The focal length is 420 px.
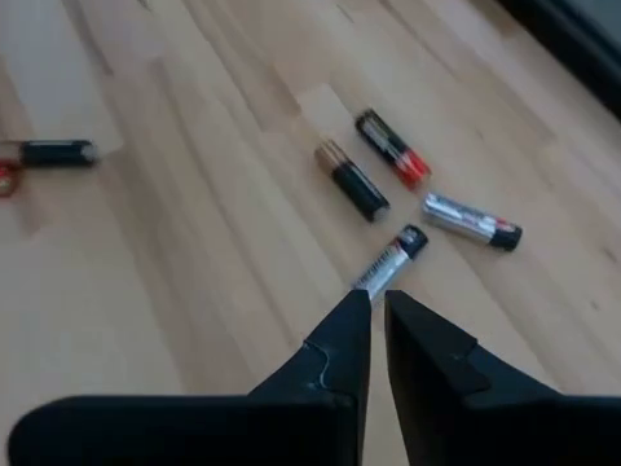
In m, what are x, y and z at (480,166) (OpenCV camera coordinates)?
(0.093, -0.036, 0.225)

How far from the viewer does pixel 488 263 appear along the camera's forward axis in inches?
8.04

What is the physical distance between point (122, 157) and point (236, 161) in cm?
6.3

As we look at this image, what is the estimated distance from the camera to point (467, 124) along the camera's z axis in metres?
0.235

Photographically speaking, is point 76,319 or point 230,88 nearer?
point 76,319

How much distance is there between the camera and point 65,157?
22.6 centimetres

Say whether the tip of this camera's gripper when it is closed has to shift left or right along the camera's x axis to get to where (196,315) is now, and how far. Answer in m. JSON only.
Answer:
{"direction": "left", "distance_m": 0.070}

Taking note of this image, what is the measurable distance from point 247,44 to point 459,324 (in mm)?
205

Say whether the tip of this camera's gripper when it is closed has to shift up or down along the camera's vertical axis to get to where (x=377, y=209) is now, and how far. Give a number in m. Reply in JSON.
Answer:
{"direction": "up", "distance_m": 0.031}

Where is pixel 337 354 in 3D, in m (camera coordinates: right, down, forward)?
(0.005, 0.020, 0.070)

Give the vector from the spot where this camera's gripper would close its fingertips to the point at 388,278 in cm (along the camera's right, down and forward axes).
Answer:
(2.1, 0.2, 8.9)

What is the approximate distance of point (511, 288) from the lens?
19.9 cm

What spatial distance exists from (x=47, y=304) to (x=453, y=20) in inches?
11.15

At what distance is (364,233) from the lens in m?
0.213

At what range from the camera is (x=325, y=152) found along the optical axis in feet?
0.724

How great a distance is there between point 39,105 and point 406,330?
0.854ft

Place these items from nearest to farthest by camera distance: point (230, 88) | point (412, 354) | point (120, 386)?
point (412, 354), point (120, 386), point (230, 88)

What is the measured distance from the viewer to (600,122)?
233 millimetres

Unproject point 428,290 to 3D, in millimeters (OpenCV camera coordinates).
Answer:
(57, 28, 201)

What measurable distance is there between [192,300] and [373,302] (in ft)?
0.283

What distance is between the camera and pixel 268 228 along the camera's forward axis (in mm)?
216

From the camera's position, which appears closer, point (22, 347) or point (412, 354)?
point (412, 354)

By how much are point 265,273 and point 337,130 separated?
0.091 metres

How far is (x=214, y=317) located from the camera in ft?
0.657

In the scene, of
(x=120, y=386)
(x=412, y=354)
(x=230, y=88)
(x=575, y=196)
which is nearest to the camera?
(x=412, y=354)

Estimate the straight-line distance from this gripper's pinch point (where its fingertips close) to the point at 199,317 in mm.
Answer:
116
